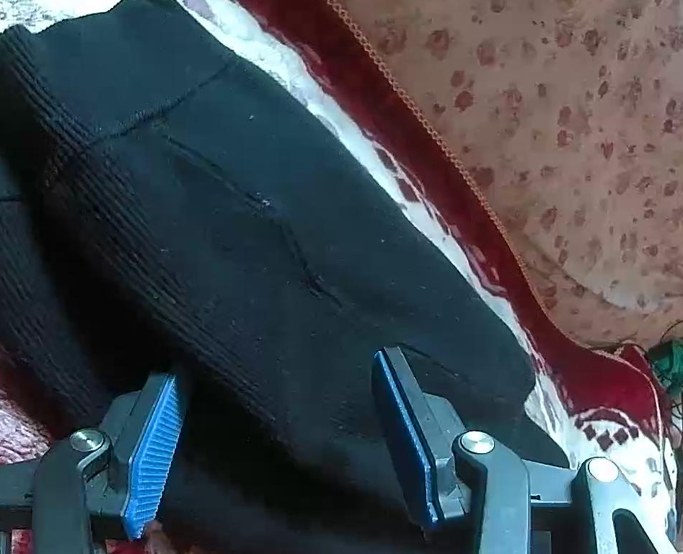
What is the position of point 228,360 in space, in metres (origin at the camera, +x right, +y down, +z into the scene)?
(-0.028, 0.021, 0.106)

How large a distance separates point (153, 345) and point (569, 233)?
0.571 m

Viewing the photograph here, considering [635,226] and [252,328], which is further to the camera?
[635,226]

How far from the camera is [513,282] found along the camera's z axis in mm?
535

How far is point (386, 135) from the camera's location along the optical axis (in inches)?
15.82

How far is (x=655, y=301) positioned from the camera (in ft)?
2.171

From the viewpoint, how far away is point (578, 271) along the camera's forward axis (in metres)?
0.576

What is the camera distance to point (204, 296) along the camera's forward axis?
106mm

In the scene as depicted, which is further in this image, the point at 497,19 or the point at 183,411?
the point at 497,19

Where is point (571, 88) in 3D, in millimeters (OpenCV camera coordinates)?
(286, -220, 452)

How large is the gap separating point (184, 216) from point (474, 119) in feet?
1.347

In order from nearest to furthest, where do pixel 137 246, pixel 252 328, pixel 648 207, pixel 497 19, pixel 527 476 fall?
pixel 527 476
pixel 137 246
pixel 252 328
pixel 497 19
pixel 648 207

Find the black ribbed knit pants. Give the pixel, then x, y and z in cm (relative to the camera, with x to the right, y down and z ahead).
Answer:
(228, 230), at (-3.2, -1.4, 12.5)

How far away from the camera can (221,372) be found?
0.104m

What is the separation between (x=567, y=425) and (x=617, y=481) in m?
0.561

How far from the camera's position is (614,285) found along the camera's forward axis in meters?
0.614

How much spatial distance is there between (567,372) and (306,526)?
0.622m

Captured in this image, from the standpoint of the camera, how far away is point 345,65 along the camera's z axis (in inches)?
15.00
